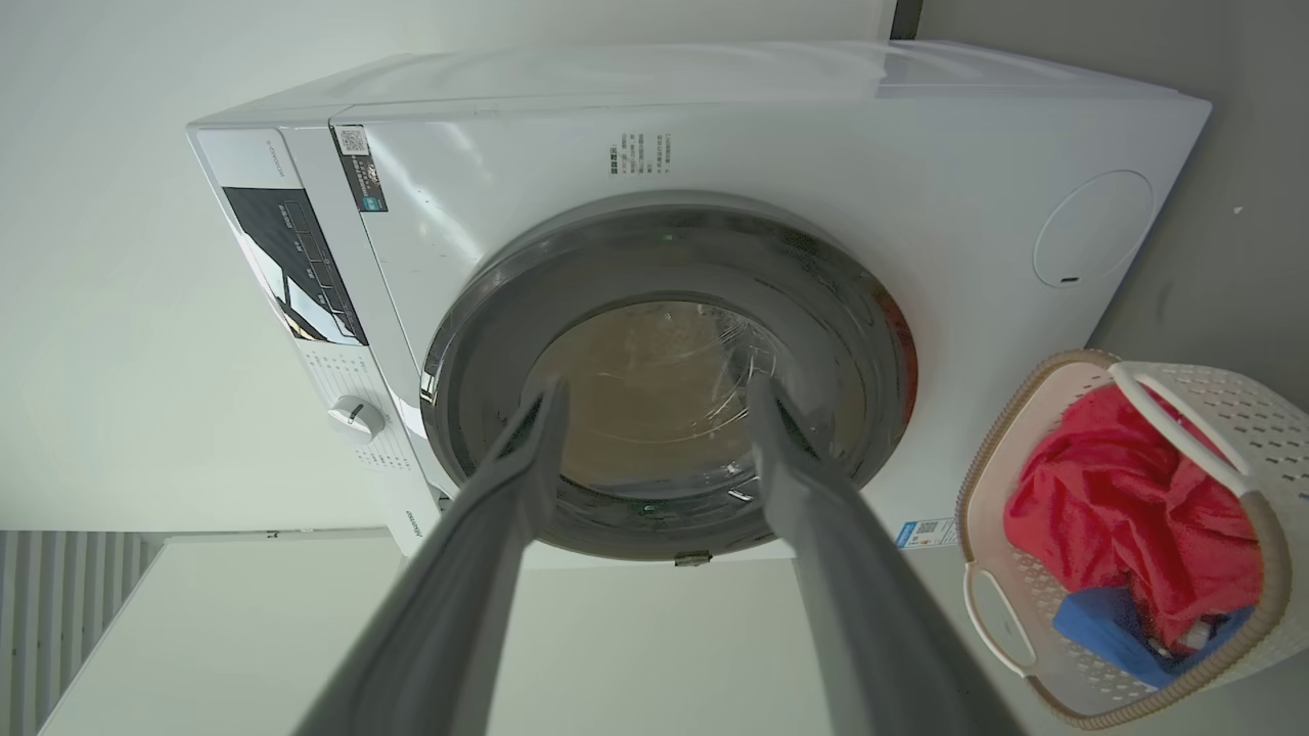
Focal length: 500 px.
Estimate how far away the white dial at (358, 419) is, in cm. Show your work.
Actual size ≈ 5.3 cm
Edges: (339, 400), (375, 436)
Apparent size = √((375 - 339)² + (436 - 400)²) = 51 px
Depth = focal length · actual size / apparent size = 500 · 5.3 / 51 = 52.0 cm
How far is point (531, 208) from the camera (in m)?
0.404
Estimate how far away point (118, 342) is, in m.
1.104
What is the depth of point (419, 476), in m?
0.589
